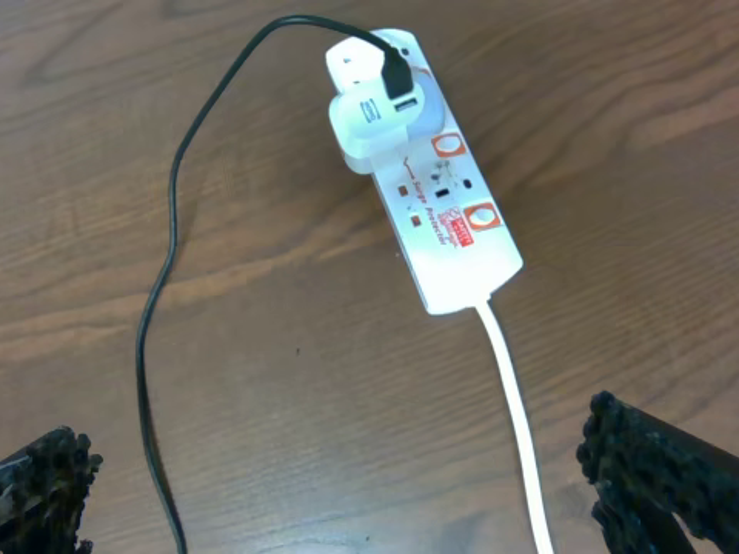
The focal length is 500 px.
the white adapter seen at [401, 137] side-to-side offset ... 5.0 cm to the right
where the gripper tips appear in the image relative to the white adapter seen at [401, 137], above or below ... below
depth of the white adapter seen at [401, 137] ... 30.5 cm
